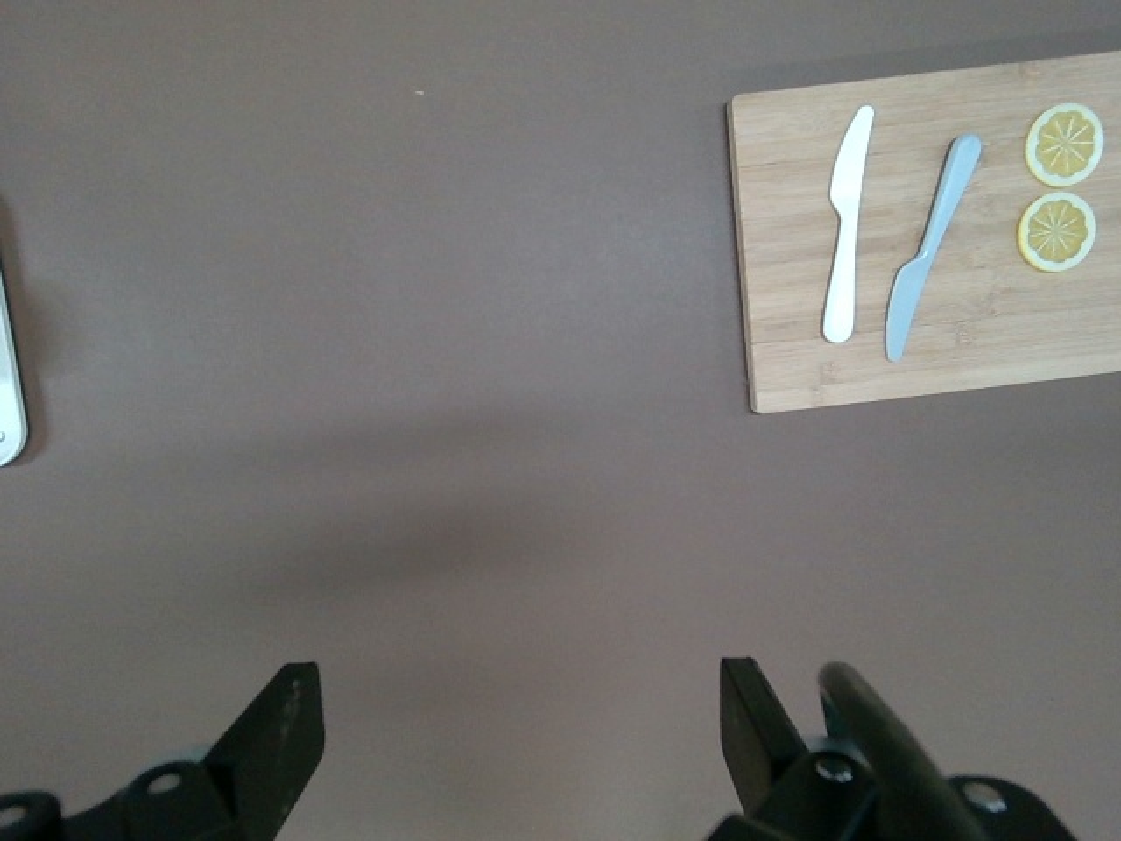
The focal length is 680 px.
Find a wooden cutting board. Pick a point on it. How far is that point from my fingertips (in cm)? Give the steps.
Where the fingertips would meet: at (519, 670), depth ≈ 16.4 cm
Wooden cutting board: at (999, 323), depth ≈ 52.5 cm
Ahead = object depth - fingertip depth = 52.5 - 16.4 = 36.1 cm
Right of the fingertips ≈ 35.1 cm
Down from the fingertips ≈ -13.8 cm
Distance = sqrt(ahead^2 + right^2 + down^2) = sqrt(36.1^2 + 35.1^2 + (-13.8)^2) = 52.2 cm
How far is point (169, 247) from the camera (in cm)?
51.4
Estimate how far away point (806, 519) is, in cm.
55.6
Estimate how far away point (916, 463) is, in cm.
55.1
